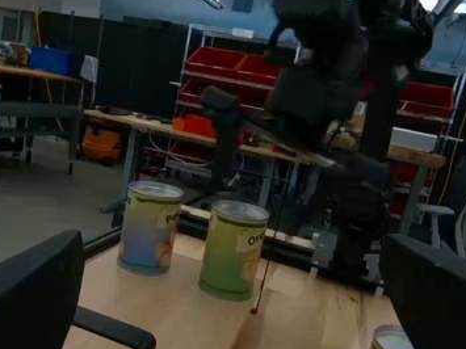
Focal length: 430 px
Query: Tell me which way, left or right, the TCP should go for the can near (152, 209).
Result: left
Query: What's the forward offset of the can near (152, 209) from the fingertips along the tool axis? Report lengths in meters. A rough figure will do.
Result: 0.35 meters
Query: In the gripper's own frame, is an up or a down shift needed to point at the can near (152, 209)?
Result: down
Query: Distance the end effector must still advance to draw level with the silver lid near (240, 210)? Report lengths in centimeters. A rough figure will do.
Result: 35 centimeters
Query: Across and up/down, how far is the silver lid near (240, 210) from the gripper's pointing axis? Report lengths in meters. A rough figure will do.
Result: 0.03 meters to the right and 0.14 meters down
